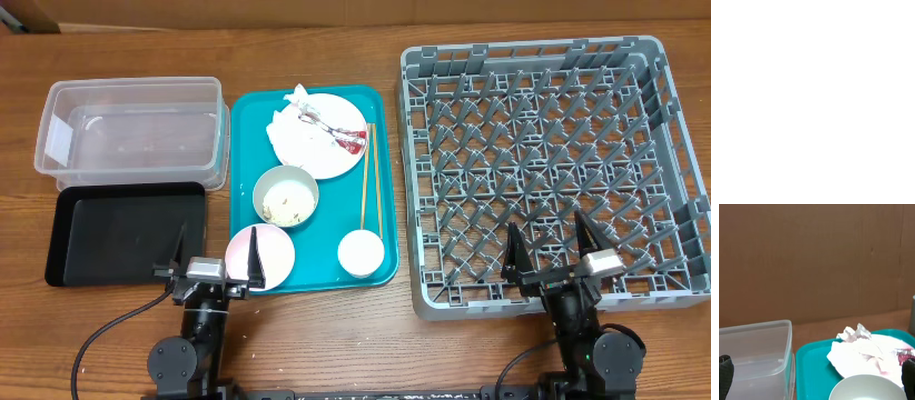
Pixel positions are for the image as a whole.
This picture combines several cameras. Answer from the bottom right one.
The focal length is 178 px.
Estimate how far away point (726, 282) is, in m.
0.590
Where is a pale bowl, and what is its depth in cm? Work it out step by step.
Pixel: (864, 388)
Edge pixels: (834, 387), (900, 387)
Span in pixels = 900 − 834 = 66 px
Real span ≈ 10.4 cm
Depth = focal length × real span / span in pixels = 178 × 10.4 / 66 = 28.0 cm
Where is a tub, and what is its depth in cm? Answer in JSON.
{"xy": [726, 348], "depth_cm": 43.1}
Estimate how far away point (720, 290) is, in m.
0.600
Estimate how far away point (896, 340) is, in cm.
43.7
